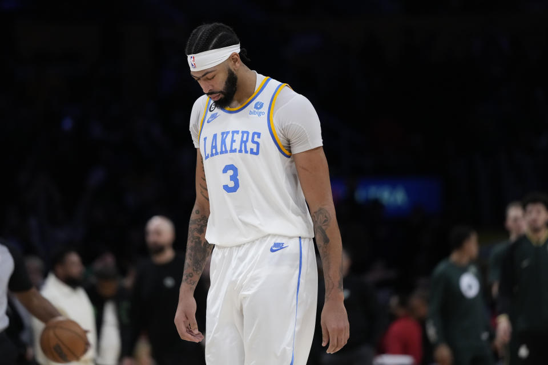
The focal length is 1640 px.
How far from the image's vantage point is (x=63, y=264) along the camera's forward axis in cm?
1532

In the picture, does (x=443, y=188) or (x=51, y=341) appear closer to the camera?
(x=51, y=341)

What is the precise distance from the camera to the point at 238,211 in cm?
691

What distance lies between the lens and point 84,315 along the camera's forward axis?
1489 centimetres

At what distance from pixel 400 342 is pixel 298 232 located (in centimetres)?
1347

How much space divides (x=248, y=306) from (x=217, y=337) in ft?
0.82

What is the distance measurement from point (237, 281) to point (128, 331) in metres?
9.62

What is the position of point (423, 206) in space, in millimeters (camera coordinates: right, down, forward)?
(2676, 435, 29437)

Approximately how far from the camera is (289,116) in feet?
22.4

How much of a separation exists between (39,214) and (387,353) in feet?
24.2

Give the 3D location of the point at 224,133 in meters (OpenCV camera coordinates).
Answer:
(-0.21, -0.21, 7.02)

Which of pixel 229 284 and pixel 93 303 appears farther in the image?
pixel 93 303

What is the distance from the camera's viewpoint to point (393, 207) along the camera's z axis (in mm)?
30344

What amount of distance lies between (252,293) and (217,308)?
26 cm

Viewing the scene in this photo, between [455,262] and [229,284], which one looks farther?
[455,262]

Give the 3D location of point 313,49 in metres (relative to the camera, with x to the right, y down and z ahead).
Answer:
(0.87, -2.97, 36.53)

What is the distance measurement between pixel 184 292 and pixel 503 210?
2207cm

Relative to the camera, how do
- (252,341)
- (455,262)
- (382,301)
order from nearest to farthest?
1. (252,341)
2. (455,262)
3. (382,301)

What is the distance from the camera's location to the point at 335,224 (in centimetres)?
685

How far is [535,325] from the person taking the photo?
15.0m

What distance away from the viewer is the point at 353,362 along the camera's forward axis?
17.8 m

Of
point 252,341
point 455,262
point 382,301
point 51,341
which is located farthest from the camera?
point 382,301

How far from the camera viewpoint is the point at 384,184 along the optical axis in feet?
99.5
